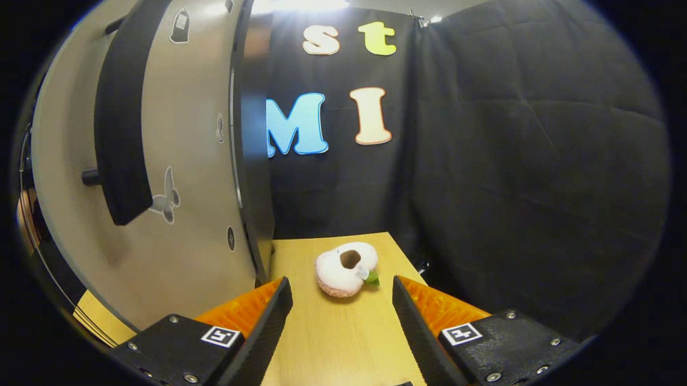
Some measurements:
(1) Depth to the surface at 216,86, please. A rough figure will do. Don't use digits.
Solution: Twenty-three centimetres.
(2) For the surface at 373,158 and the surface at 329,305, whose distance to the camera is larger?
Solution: The surface at 373,158.
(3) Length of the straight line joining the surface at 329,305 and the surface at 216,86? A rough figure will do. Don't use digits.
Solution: Fifty-four centimetres.
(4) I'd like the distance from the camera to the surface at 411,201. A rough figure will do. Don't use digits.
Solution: Ninety-four centimetres.
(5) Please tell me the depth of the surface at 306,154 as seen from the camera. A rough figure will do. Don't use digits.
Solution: Eighty-four centimetres.
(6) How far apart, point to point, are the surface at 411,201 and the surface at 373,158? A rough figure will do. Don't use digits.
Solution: Twenty-eight centimetres.
